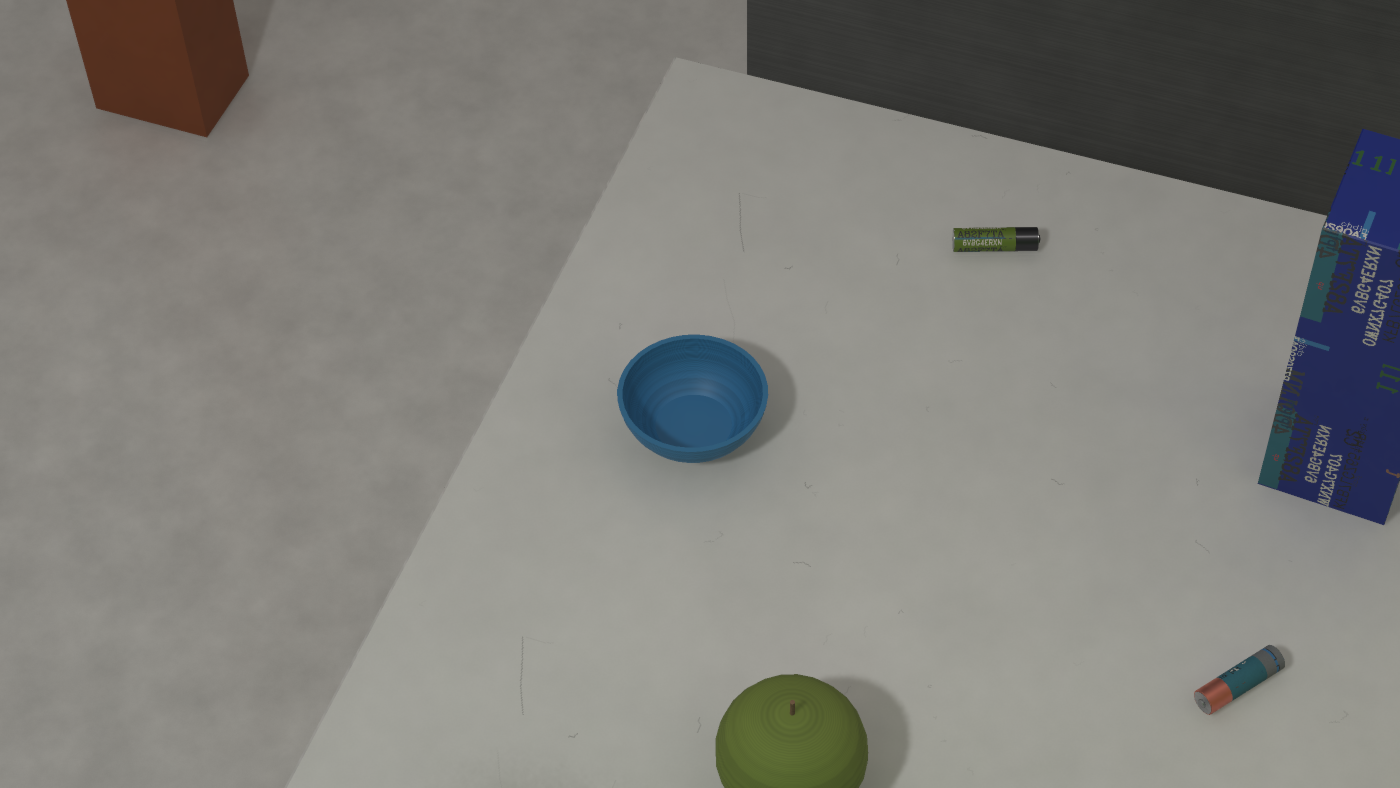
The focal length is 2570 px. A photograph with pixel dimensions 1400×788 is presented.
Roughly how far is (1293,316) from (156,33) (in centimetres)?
144.9

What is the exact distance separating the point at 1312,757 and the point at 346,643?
3.833 feet

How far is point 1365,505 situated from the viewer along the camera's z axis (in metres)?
1.39

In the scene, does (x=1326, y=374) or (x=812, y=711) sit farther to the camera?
(x=1326, y=374)

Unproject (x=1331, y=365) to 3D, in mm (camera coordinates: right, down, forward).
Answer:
(325, -15, 1319)

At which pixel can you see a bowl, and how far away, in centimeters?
(692, 397), 145.3 centimeters

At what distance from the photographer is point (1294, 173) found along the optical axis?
68.99 inches

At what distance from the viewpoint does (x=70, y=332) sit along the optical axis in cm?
252.5

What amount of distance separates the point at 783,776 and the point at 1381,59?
702 mm

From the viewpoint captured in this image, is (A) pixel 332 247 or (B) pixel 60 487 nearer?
(B) pixel 60 487

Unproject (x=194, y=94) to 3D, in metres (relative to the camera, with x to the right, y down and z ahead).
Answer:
(-0.520, -0.308, 2.639)

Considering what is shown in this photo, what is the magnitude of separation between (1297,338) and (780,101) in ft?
1.37

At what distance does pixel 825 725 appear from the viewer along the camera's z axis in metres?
1.24

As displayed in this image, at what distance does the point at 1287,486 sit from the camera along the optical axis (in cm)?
140.3

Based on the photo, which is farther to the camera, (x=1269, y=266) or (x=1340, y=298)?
(x=1269, y=266)

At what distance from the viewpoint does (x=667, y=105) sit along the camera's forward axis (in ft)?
5.27

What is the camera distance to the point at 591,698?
4.374 feet

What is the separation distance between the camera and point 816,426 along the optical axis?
144.4 cm
